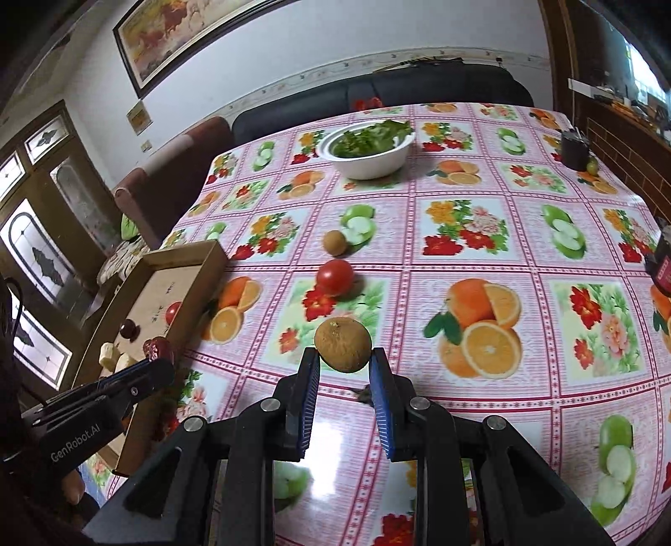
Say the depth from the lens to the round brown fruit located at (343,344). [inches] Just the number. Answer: 4.4
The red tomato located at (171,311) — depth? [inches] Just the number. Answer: 9.6
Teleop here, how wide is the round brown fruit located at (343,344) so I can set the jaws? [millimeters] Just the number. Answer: 28
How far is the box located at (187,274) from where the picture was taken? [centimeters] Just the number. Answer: 32.9
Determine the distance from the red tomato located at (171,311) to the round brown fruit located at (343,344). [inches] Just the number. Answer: 9.2
